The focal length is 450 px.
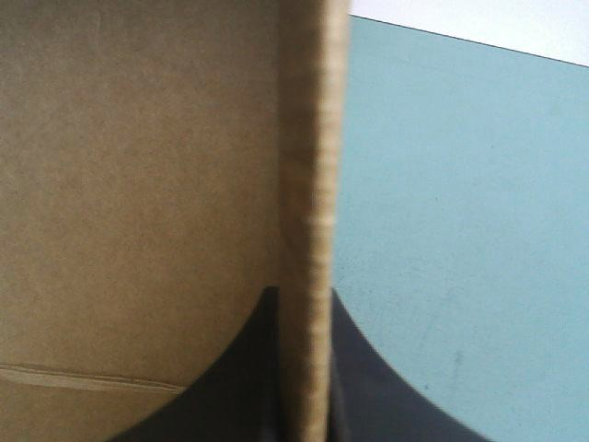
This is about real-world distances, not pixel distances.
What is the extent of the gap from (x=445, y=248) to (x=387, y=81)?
20.2 cm

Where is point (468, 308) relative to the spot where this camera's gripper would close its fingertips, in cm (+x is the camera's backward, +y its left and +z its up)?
(-28.1, -15.3, -6.3)

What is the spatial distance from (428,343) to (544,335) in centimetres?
10.2

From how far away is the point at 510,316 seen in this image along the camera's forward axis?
1.317 feet

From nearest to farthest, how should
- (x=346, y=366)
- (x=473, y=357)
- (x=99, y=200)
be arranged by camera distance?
(x=346, y=366) → (x=99, y=200) → (x=473, y=357)

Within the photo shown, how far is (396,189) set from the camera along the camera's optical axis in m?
0.453

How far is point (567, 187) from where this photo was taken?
18.12 inches

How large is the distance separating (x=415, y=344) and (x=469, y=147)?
8.41 inches

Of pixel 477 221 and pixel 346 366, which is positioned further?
pixel 477 221

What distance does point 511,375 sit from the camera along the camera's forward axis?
38.0cm

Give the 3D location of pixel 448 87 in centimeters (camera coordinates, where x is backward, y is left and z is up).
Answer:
(-51.2, -17.4, 12.6)

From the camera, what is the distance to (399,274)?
41.4cm

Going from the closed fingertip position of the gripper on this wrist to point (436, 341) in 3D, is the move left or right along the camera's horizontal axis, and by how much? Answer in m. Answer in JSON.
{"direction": "right", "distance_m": 0.121}

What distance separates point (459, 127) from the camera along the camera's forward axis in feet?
1.599

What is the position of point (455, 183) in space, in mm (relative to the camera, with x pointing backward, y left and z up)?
(-457, -162, 16)

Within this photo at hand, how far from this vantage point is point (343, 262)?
16.49 inches

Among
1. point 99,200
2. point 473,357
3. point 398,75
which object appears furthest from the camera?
point 398,75

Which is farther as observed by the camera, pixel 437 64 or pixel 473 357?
pixel 437 64

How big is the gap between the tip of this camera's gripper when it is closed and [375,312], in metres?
0.293

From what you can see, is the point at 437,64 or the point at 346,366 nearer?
the point at 346,366

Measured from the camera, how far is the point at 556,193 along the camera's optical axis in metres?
0.457

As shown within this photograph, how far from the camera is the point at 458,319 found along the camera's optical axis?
399mm

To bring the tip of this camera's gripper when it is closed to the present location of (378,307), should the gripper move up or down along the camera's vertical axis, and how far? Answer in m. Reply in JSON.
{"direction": "down", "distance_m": 0.063}

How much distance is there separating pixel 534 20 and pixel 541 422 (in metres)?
0.420

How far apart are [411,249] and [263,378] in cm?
36.8

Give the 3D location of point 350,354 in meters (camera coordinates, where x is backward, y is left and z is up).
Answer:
(-0.085, -0.011, -0.029)

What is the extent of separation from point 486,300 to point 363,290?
10.9cm
